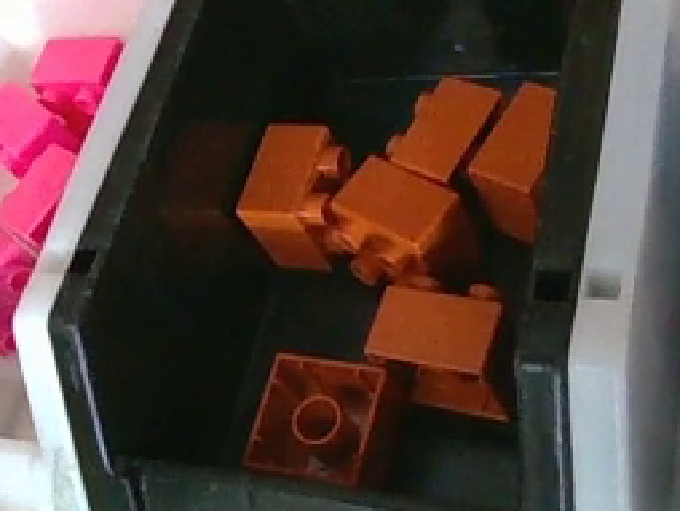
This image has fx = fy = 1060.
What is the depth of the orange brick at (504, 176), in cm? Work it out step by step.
Real size ≈ 3.8 cm
Edges: (497, 226), (519, 86)
Size in pixels = sqrt((519 - 497)^2 + (226 - 86)^2) = 142 px
Distance from the camera = focal length * real size / size in pixels = 1060 * 3.8 / 142 = 28.4 cm
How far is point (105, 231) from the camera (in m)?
0.254
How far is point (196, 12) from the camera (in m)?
0.283
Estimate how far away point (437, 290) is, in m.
0.272
